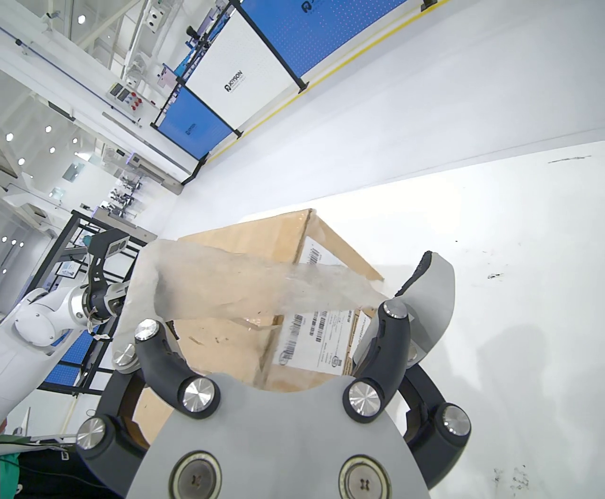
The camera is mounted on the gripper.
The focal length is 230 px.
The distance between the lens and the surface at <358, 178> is 1382 mm.
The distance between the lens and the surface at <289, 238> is 187 mm.
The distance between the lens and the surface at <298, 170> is 1922 mm.
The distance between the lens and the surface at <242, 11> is 2213 mm.
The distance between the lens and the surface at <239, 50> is 2610 mm.
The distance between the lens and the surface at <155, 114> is 3758 mm.
